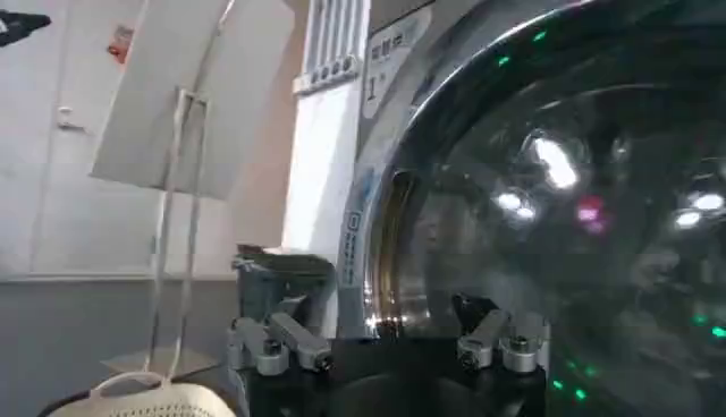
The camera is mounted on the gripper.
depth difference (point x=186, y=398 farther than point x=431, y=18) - 0.4 m
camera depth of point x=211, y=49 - 1.4 m
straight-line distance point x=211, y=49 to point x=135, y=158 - 0.5 m
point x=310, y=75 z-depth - 2.2 m
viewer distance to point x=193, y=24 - 1.3 m
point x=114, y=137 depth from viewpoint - 1.3 m
